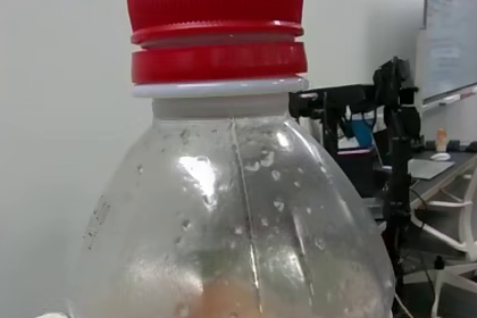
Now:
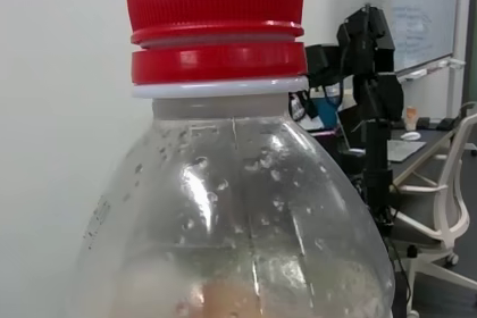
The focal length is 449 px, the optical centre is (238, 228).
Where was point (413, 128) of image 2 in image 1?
[444, 150]
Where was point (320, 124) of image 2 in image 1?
[356, 143]
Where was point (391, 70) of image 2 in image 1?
[412, 103]
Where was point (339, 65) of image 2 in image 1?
[373, 97]
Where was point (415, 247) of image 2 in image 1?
[441, 258]
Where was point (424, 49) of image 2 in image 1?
[458, 76]
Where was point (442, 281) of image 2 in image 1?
[468, 293]
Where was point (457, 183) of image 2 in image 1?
out of view
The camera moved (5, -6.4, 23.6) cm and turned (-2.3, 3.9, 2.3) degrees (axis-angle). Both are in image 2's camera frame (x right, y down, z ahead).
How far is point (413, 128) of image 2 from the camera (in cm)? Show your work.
Same point in image 1: (444, 150)
Lens distortion: small
Corrected for the turn = (444, 150) rotated by (2.3, -3.9, -2.3) degrees = (406, 126)
Parallax in x = 406 - 413 = -7 px, too small to triangulate
Depth ≈ 244.7 cm
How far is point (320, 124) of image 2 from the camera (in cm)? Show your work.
Same point in image 1: (356, 143)
Lens distortion: small
Corrected for the turn = (356, 143) rotated by (2.3, -3.9, -2.3) degrees = (321, 122)
Parallax in y = 122 - 124 = -2 px, too small to triangulate
Depth ≈ 223.9 cm
